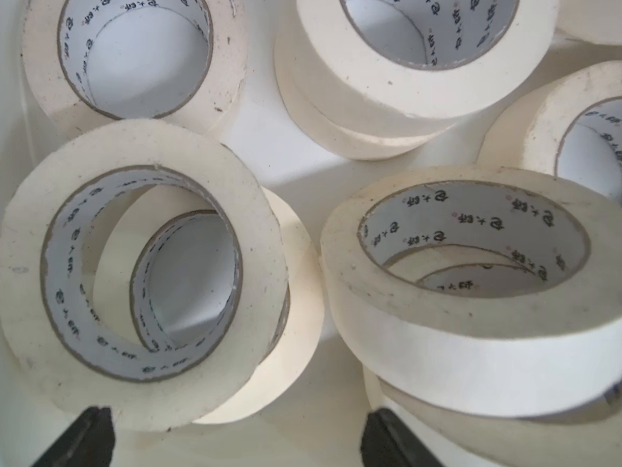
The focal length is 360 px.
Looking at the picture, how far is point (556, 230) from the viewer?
167 millimetres

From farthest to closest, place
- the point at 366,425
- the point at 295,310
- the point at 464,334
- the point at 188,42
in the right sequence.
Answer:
the point at 188,42 → the point at 295,310 → the point at 464,334 → the point at 366,425

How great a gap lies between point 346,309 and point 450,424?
4.9cm

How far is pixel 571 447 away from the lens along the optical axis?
0.127m

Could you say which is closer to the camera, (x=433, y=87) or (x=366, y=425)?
(x=366, y=425)

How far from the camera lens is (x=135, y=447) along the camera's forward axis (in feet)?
0.565

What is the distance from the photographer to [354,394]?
219mm

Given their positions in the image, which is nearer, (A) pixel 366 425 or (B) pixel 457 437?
(A) pixel 366 425

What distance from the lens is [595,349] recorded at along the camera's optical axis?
0.124m

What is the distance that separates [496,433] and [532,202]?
94 millimetres

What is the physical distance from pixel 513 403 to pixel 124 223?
0.549 ft

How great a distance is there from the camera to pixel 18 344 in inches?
4.77

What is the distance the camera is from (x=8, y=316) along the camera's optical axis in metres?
0.121

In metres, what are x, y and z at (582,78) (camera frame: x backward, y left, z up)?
(-0.212, -0.137, 0.075)

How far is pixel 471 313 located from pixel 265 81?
0.160 m

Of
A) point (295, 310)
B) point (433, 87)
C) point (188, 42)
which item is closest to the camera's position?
point (433, 87)

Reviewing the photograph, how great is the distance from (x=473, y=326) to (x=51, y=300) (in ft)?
0.500

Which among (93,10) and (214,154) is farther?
(93,10)

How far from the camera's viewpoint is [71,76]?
163 mm

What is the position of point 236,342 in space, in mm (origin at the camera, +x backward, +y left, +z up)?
(-136, 30, -39)

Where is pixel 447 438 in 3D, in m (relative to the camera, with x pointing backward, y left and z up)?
(-0.131, -0.044, -0.064)

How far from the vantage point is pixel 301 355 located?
0.178m

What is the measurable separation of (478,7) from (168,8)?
166 millimetres
